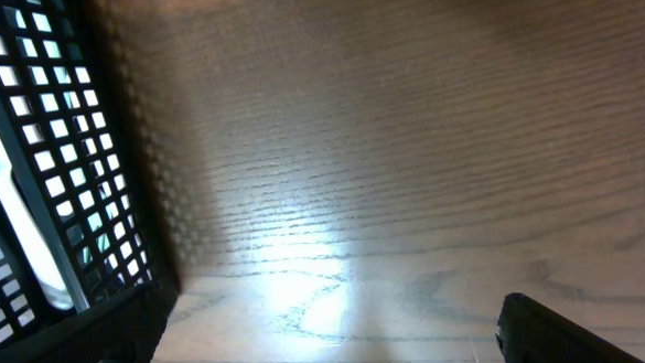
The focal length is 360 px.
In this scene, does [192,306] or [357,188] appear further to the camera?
[192,306]

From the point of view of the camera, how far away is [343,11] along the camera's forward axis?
0.194 meters

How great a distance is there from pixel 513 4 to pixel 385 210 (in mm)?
132

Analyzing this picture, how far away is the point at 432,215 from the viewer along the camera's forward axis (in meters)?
0.223

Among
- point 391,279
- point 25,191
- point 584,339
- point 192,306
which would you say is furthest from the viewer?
point 192,306

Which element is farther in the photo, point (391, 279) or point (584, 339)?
point (391, 279)

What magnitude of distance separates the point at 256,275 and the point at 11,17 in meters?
0.188

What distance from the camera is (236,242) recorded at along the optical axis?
244 mm

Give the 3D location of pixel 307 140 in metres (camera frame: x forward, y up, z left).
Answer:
(0.217, 0.025, 0.009)

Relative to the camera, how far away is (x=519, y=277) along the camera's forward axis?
0.752 feet

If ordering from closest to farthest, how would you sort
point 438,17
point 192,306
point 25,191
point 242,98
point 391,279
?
point 25,191, point 438,17, point 242,98, point 391,279, point 192,306

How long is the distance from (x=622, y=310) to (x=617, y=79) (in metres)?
0.150

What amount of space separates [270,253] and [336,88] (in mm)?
117

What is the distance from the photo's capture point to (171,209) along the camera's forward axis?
0.242 metres

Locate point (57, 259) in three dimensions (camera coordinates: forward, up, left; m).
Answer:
(0.158, -0.034, 0.116)

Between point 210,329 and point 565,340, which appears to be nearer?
point 565,340

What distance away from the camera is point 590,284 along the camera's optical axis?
225 mm

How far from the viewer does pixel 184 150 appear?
22.8 cm

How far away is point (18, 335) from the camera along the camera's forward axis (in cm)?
24.4

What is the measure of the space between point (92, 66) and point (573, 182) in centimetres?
28.7

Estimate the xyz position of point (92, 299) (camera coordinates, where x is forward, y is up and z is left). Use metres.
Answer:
(0.170, -0.056, 0.109)

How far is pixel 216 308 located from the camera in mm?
263
